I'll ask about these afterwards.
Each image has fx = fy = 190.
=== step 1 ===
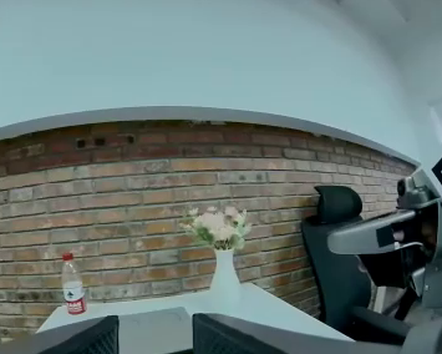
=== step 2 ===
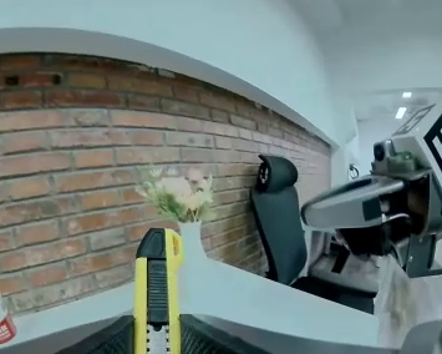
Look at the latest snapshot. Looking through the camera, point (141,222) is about 508 mm away.
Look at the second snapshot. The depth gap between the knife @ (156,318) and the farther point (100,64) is 379 mm.
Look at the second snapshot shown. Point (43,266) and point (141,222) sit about 304 mm from each other.
